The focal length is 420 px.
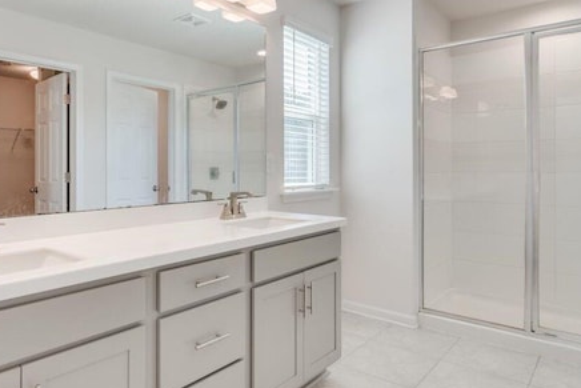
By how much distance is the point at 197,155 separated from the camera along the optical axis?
2149 mm

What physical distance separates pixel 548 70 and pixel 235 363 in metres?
2.77

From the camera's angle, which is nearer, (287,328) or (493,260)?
(287,328)

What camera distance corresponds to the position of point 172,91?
6.54 feet

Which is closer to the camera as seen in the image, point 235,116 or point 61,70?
point 61,70

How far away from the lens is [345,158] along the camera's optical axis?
10.8ft

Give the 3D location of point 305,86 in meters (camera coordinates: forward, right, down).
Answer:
(2.91, 0.10, -0.76)

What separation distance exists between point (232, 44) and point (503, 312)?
8.34 ft

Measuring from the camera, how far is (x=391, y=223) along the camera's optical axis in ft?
10.2

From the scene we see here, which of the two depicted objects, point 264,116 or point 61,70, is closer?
point 61,70

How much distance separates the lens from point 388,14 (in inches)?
119

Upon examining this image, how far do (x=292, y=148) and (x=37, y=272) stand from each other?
1.99m

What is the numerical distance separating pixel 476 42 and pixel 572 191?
122cm

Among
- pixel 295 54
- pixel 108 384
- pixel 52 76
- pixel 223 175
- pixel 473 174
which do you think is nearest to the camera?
pixel 108 384

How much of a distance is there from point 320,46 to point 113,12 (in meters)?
1.66

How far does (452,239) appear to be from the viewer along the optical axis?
3.50 metres

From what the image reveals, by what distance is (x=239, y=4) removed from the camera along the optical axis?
2298 mm

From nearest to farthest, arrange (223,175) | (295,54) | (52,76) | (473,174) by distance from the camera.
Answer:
(52,76)
(223,175)
(295,54)
(473,174)

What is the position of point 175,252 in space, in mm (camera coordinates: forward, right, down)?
(1312, -367, 183)

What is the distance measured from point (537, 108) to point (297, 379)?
2295mm

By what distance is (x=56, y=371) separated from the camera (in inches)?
42.2

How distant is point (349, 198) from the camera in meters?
3.30

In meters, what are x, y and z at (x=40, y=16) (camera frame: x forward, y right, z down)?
(1.51, -0.97, -0.69)
